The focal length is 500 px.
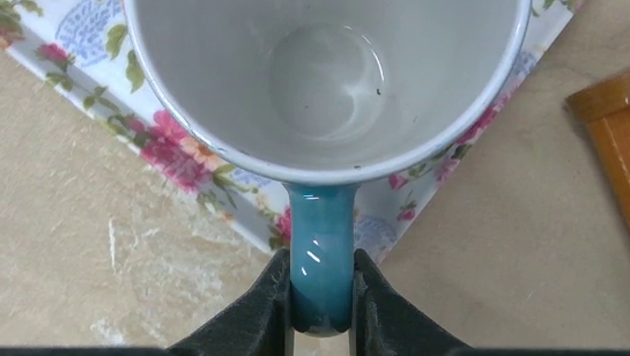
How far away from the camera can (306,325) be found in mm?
123

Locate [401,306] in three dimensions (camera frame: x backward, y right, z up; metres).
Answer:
(-0.097, 0.017, -0.025)

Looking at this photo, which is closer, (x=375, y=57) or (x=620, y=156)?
(x=375, y=57)

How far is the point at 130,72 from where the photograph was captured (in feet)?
0.67

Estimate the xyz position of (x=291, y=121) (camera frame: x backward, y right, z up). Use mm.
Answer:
(-160, -7, 17)

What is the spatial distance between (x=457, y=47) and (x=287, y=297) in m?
0.07

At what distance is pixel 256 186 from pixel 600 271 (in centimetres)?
15.0

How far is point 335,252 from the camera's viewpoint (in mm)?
119

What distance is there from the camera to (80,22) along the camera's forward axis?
203mm

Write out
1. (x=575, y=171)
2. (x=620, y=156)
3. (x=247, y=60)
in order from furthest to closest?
(x=575, y=171) → (x=620, y=156) → (x=247, y=60)

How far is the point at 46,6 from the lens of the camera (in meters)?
0.20

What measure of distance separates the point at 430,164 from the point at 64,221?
14.8 cm

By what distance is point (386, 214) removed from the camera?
20.1 cm

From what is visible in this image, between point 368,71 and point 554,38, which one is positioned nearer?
point 368,71

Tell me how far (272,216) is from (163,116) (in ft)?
0.19

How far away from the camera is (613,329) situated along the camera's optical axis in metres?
0.21

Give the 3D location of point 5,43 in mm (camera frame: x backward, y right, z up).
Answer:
(-188, -113, 49)

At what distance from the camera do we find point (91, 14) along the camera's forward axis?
0.20 meters

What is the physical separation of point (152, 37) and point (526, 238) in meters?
0.17

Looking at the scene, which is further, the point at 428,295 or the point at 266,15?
the point at 428,295

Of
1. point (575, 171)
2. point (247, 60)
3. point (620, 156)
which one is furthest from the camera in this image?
point (575, 171)

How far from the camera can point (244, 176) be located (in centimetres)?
20.3

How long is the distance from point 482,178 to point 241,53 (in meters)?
0.12
